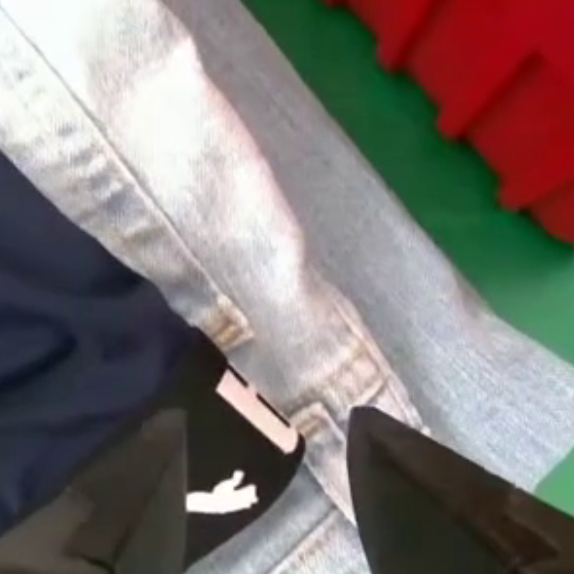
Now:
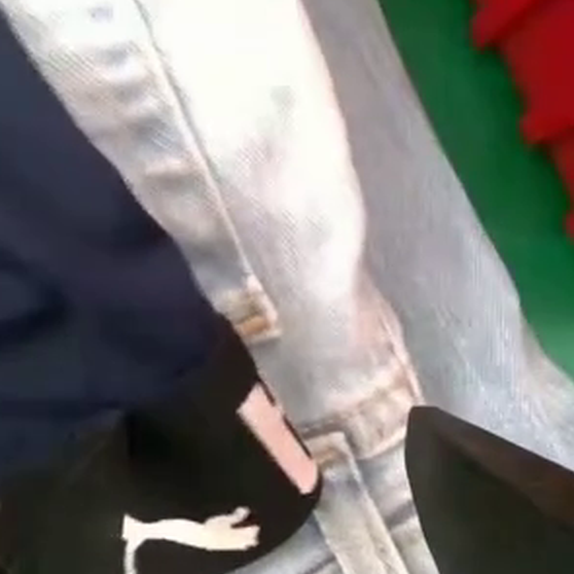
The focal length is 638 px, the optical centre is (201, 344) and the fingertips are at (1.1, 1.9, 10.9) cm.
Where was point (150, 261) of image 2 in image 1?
[136, 299]
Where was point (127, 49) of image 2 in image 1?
[91, 151]
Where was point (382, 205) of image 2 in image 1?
[325, 217]
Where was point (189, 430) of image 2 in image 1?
[190, 422]
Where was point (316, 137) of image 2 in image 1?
[246, 180]
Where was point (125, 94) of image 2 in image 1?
[96, 183]
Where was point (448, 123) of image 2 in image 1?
[376, 139]
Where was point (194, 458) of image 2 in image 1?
[196, 442]
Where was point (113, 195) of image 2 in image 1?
[99, 257]
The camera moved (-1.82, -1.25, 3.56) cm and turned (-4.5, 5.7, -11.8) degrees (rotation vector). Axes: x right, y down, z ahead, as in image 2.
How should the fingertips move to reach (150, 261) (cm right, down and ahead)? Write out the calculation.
Match in image 1: (136, 299)
Lens distortion: small
With the camera's turn undone = (136, 299) rotated by (4.5, -5.7, 11.8) degrees = (87, 228)
Disparity in x = 87 - 150 = -63 px
Pixels from centre = 87 - 201 = -114 px
Depth = (focal length · move right - pixels from centre · move ahead) / disparity = (638 · (-1.82) - (-114) · 3.56) / (-63) = (-1161.16 - (-405.84)) / (-63) = -755.32 / (-63) = 12.0 cm
Right of the camera = (x - centre x) · depth / focal length = (150 - 201) · 12.0 / 638 = -1.0 cm
Down from the camera = (y - centre y) · depth / focal length = (261 - 344) · 12.0 / 638 = -1.6 cm
From the fingertips = (right, down, depth) - fingertips = (-1.0, -1.6, 12.0) - (1.1, 1.9, 10.9) = (-2.1, -3.5, 1.1) cm
Between the fingers? no
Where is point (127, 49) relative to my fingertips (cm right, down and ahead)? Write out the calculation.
Match in image 1: (91, 151)
Lens distortion: small
With the camera's turn undone = (91, 151) rotated by (4.5, -5.7, 11.8) degrees = (70, 64)
Disparity in x = 70 - 127 = -57 px
Pixels from centre = 70 - 201 = -131 px
Depth = (focal length · move right - pixels from centre · move ahead) / disparity = (638 · (-1.82) - (-131) · 3.56) / (-57) = (-1161.16 - (-466.36)) / (-57) = -694.8 / (-57) = 12.2 cm
Right of the camera = (x - centre x) · depth / focal length = (127 - 201) · 12.2 / 638 = -1.4 cm
Down from the camera = (y - centre y) · depth / focal length = (49 - 344) · 12.2 / 638 = -5.6 cm
From the fingertips = (right, down, depth) - fingertips = (-1.4, -5.6, 12.2) - (1.1, 1.9, 10.9) = (-2.5, -7.5, 1.3) cm
Between the fingers? no
